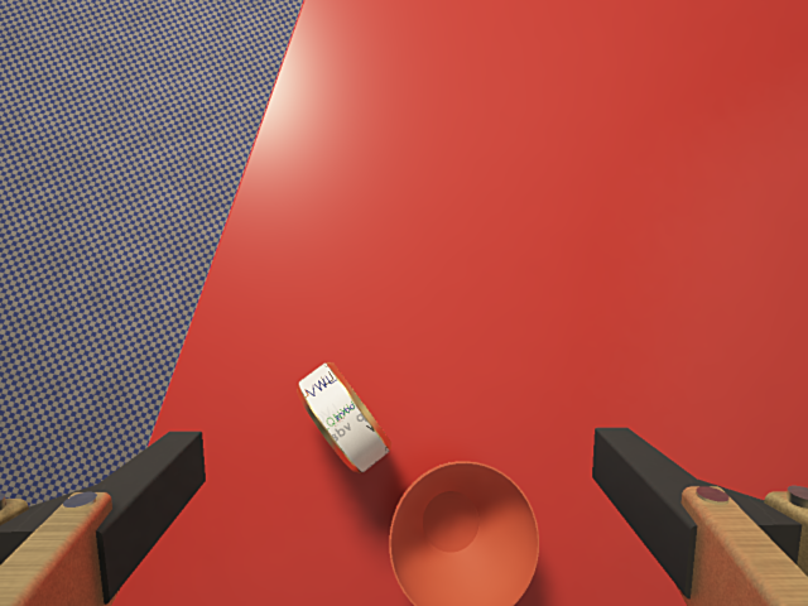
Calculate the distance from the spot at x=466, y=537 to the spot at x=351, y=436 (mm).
156 mm
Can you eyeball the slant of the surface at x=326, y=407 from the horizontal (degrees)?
19 deg
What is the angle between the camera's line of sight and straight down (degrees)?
12 deg
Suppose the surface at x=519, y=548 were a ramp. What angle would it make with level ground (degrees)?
64 deg
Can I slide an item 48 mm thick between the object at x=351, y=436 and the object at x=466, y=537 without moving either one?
no
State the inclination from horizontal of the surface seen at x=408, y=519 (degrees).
53 deg
